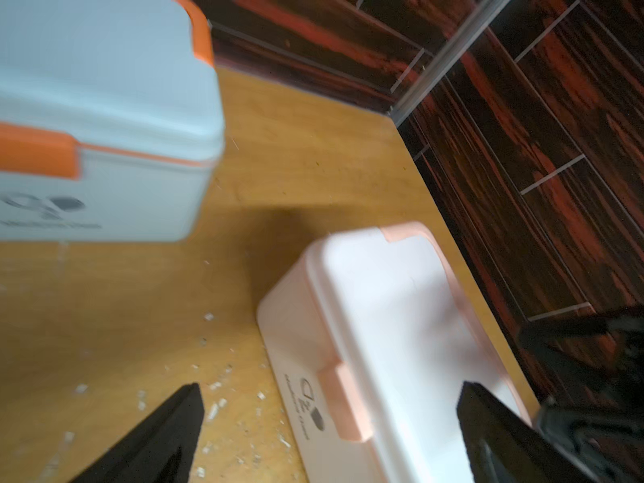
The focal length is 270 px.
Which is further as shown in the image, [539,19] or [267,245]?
[539,19]

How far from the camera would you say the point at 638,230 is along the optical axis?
0.431 m

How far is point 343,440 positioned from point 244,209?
26.6 cm

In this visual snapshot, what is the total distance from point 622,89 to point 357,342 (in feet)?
1.999

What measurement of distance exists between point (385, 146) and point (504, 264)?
0.363 meters

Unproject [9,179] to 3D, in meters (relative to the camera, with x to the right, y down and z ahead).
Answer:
(-0.189, -0.035, 0.167)

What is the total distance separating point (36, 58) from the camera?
0.462 ft

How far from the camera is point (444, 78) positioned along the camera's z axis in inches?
26.23

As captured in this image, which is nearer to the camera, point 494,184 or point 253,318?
point 253,318

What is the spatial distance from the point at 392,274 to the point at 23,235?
0.965 ft

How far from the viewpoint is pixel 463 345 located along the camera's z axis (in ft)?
0.730

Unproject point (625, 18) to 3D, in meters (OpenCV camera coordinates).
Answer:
(0.484, -0.335, 0.429)

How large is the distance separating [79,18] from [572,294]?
0.736m

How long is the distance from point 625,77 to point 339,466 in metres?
0.668

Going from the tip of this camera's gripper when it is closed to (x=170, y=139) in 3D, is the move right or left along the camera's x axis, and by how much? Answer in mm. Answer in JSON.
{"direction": "left", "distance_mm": 98}

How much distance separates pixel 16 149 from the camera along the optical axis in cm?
14.4

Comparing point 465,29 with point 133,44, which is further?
point 465,29

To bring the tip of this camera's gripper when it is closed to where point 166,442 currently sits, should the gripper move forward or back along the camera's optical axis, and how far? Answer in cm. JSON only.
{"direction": "back", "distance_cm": 3.0}

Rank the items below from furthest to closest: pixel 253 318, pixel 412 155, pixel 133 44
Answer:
pixel 412 155
pixel 253 318
pixel 133 44

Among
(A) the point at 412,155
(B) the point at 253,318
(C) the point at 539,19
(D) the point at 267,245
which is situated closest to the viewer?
(B) the point at 253,318

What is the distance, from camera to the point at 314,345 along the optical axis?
8.18 inches

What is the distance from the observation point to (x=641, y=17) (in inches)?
16.36

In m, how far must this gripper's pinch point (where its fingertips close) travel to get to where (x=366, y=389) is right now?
0.087

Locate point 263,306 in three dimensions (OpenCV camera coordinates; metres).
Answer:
(-0.061, 0.064, 0.281)

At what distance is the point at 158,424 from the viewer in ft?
0.222

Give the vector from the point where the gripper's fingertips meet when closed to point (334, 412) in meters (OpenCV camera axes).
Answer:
(0.007, 0.061, 0.095)

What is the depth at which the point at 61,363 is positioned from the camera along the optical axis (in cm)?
20.8
